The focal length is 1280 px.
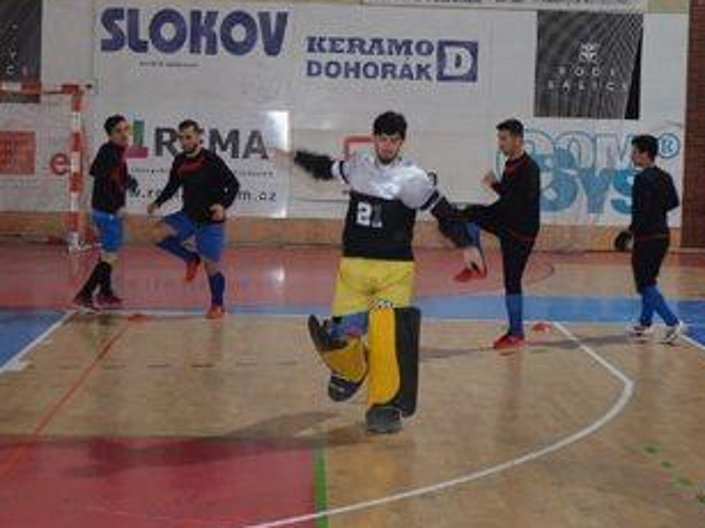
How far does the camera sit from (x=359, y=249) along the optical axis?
8.35m

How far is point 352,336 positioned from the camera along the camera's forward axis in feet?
27.9

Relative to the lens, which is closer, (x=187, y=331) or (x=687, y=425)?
(x=687, y=425)

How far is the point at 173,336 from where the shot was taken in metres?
12.1

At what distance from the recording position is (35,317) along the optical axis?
13014mm

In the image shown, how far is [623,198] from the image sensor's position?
22.3 m

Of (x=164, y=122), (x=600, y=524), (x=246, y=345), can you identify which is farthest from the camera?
(x=164, y=122)

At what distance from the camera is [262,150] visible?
2198cm

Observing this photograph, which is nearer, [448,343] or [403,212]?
[403,212]

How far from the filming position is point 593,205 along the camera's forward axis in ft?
73.1

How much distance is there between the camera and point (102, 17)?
21.7 meters

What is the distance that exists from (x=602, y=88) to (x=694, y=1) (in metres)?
2.24

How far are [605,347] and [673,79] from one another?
1143 cm

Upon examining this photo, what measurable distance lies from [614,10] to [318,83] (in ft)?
17.4

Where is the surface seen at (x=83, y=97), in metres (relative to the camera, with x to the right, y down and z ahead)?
(-4.59, -2.84, 21.63)

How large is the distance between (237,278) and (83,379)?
7301 millimetres

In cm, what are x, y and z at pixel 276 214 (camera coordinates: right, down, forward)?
(-132, -86, 2207)

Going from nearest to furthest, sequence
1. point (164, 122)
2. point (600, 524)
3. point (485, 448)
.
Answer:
point (600, 524)
point (485, 448)
point (164, 122)

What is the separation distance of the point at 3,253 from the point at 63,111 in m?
3.28

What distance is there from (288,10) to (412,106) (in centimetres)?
271

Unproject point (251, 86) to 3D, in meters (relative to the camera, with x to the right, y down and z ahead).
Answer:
(-1.75, -3.08, 21.92)

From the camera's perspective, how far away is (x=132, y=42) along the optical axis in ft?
71.3

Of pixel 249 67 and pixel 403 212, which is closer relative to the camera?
pixel 403 212
